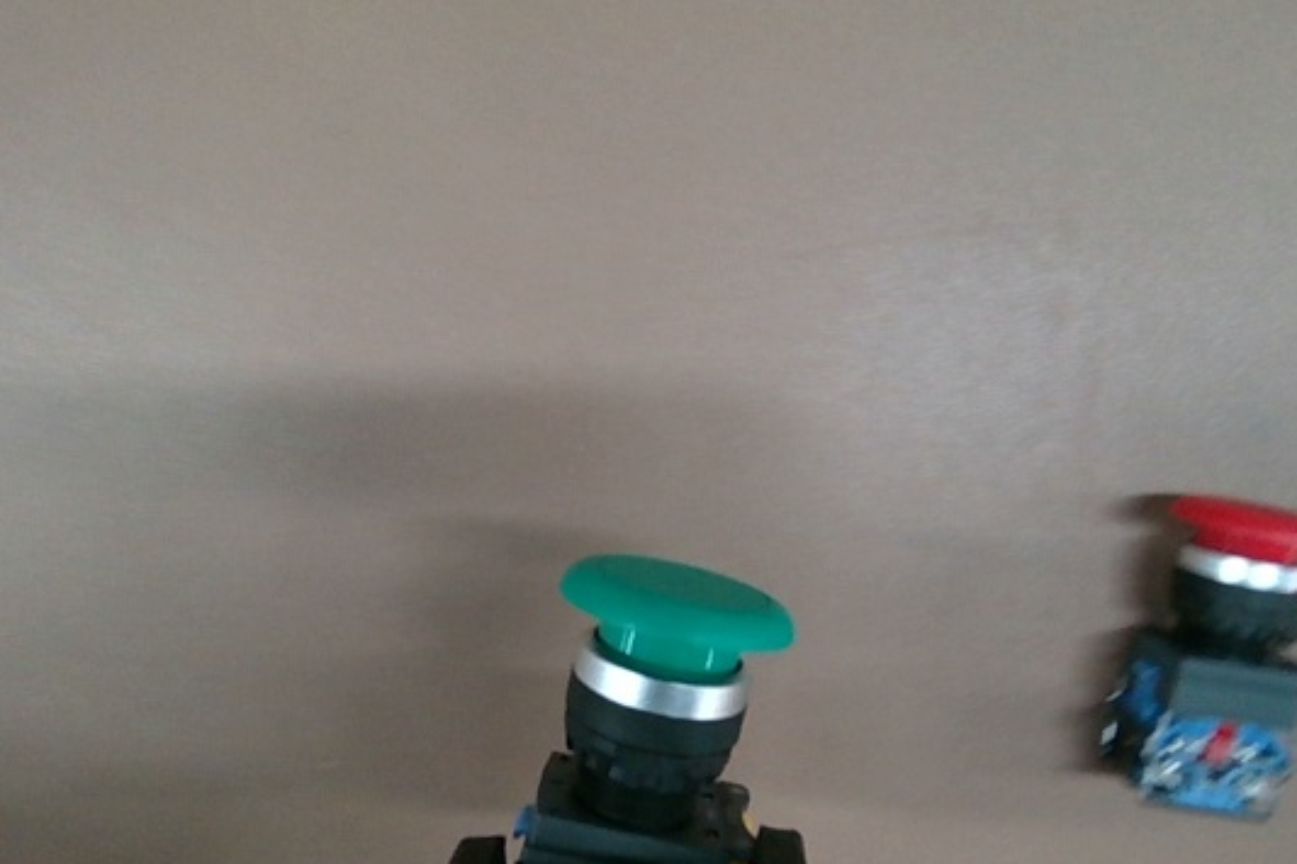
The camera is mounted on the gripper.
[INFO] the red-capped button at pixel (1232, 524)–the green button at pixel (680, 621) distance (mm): 153
